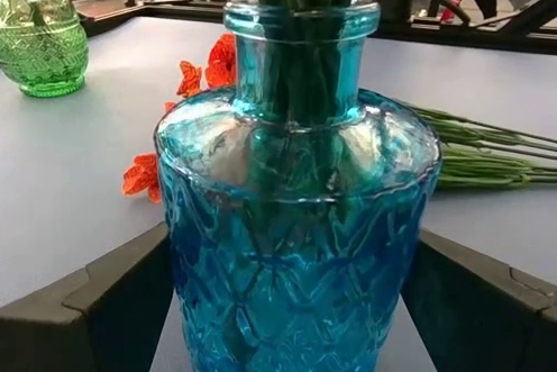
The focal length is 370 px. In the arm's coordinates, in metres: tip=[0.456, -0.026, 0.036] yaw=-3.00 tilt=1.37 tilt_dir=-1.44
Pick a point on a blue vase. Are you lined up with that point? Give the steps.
Blue vase: at (300, 159)
Where the gripper would land if it went straight down: (276, 323)
Offset right in the image ≈ -0.002 m
Offset up in the image ≈ -0.023 m (measured parallel to the ground, though from here the point appears above the landing spot)
Image right, in the arm's axes = (cos(yaw), sin(yaw)) = (cos(-3.00), sin(-3.00)) = (-0.990, -0.141)
Image up, in the arm's axes = (-sin(yaw), cos(yaw)) = (0.141, -0.990)
Move = offset right · image right + offset up · image up = -0.002 · (-0.990, -0.141) + (-0.023) · (0.141, -0.990) = (-0.001, 0.023) m
Target = tip + move = (0.456, -0.026) + (-0.001, 0.023) = (0.455, -0.003) m
Distance to move = √((-0.001)² + 0.023²) = 0.023 m
Lined up (within 0.02 m)? 0.023 ≥ 0.02, so no
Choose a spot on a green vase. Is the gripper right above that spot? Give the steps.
Green vase: at (36, 33)
Where the gripper would land if it went straight down: (276, 323)
Offset right in the image ≈ -0.177 m
Offset up in the image ≈ 0.206 m
Image right, in the arm's axes = (cos(yaw), sin(yaw)) = (cos(-3.00), sin(-3.00)) = (-0.990, -0.141)
Image up, in the arm's axes = (-sin(yaw), cos(yaw)) = (0.141, -0.990)
Move = offset right · image right + offset up · image up = -0.177 · (-0.990, -0.141) + 0.206 · (0.141, -0.990) = (0.204, -0.179) m
Target = tip + move = (0.456, -0.026) + (0.204, -0.179) = (0.660, -0.205) m
Distance to move = √(0.204² + (-0.179)²) = 0.271 m
Lined up (within 0.02 m)? 0.271 ≥ 0.02, so no
